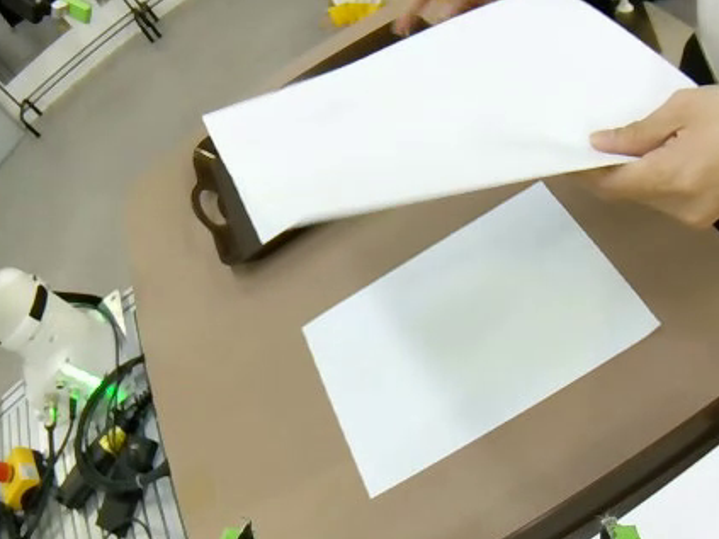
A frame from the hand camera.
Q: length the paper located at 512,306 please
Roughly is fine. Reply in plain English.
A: The estimate for the length of the paper located at 512,306 is 0.29 m.
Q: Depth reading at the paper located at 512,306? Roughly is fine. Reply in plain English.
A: As far as I can tell, the paper located at 512,306 is 0.56 m from the camera.
